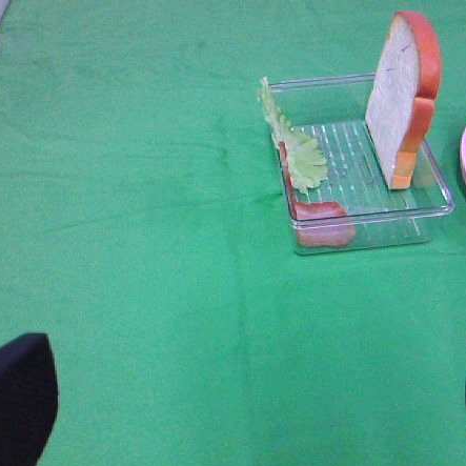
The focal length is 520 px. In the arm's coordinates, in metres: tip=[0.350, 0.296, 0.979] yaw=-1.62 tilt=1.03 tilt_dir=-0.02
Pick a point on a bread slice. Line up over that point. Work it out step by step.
Bread slice: pixel (405, 95)
Going straight down, the gripper lands: below the picture
Offset right in the picture ≈ 0.117 m
Offset up in the picture ≈ 0.307 m
Picture right, in the arm's axes = (cos(yaw), sin(yaw)) = (cos(-1.62), sin(-1.62)) = (-0.049, -0.999)
Picture up, in the arm's axes = (-sin(yaw), cos(yaw)) = (0.999, -0.049)
Move = offset right × picture right + offset up × picture up = 0.117 × (-0.049, -0.999) + 0.307 × (0.999, -0.049) = (0.301, -0.132) m
Goal = tip + move = (0.350, 0.296) + (0.301, -0.132) = (0.651, 0.164) m
Distance to move = √(0.301² + (-0.132)²) = 0.329 m
Lined up before the move (within 0.02 m)? 0.329 ≥ 0.02, so no
